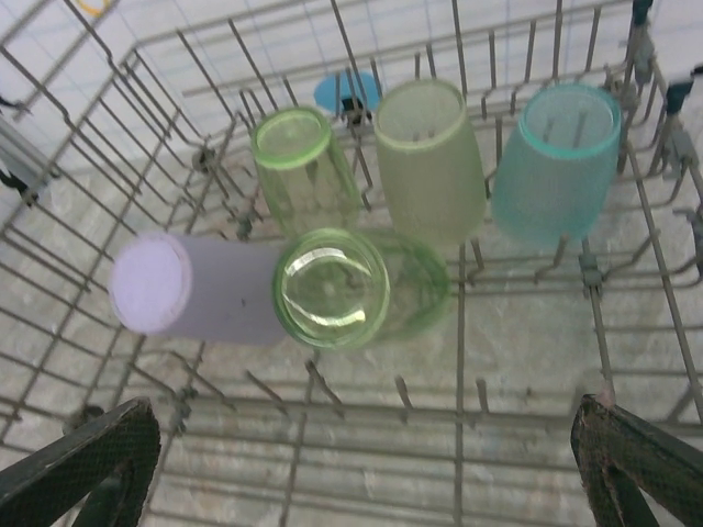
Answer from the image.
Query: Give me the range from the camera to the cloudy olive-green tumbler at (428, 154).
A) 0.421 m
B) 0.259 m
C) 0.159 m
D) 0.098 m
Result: B
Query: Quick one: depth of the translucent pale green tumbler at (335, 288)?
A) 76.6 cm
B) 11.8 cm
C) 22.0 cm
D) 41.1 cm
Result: C
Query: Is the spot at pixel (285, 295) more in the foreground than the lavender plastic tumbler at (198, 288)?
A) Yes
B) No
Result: A
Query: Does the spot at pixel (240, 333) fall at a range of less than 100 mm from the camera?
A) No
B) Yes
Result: A
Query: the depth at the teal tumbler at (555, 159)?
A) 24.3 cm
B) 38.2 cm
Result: A
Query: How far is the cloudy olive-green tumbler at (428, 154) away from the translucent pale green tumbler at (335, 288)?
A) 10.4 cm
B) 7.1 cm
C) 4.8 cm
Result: A
